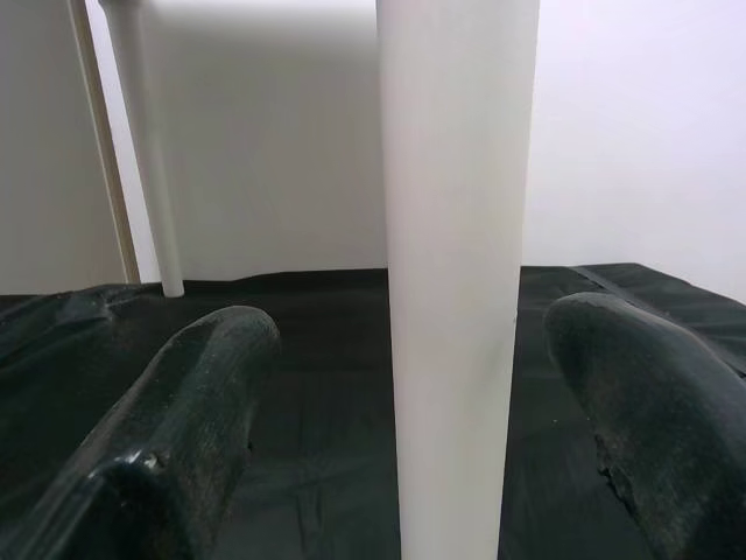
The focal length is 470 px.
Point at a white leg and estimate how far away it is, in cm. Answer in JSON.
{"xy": [457, 57], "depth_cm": 9.4}
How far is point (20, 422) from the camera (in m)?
0.289
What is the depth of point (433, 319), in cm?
11.2
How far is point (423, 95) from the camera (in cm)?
9.8
